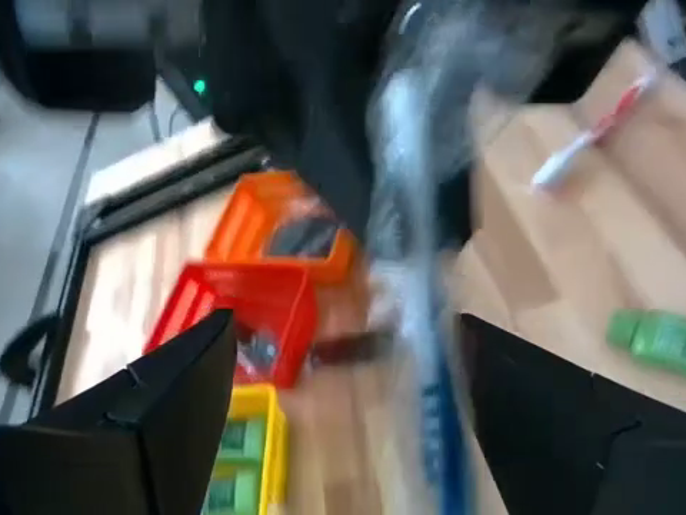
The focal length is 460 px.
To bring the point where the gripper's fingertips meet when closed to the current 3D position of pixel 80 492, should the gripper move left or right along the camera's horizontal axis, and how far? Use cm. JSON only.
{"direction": "left", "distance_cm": 2.6}

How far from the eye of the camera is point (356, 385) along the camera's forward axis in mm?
405

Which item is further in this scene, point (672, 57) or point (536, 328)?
point (672, 57)

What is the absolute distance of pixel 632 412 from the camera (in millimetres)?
64

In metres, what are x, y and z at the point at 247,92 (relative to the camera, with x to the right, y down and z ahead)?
(-0.026, -0.044, 0.123)

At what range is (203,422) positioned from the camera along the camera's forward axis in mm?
78

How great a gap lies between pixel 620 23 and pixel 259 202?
43.8 cm

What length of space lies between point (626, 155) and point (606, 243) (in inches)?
3.92

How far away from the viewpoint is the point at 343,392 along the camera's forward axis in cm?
40.6

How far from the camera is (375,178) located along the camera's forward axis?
0.334 feet

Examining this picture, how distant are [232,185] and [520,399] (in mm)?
604

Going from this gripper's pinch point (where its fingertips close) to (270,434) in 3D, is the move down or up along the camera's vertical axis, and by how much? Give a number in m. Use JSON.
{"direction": "down", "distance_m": 0.113}

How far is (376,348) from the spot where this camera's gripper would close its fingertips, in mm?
316

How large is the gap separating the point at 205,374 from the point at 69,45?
0.11 m

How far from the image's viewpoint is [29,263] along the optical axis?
2.50 meters

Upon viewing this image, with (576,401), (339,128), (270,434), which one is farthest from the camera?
(270,434)

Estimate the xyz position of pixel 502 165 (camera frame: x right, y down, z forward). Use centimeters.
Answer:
(16.2, -9.4, 48.8)

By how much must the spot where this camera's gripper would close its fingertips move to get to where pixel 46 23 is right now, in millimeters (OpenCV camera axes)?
(-81, -84, 9)

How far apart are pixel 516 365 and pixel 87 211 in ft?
2.54

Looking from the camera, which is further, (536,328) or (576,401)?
(536,328)

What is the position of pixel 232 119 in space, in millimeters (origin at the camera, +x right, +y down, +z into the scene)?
(-32, -39, 130)

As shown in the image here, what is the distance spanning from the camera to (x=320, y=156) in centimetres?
10.5

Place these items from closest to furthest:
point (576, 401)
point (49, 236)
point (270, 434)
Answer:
point (576, 401), point (270, 434), point (49, 236)

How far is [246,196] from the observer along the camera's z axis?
0.54 m

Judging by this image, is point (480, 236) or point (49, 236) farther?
point (49, 236)

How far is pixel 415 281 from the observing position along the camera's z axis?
0.10 meters

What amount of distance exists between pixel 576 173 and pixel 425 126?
15.75 inches
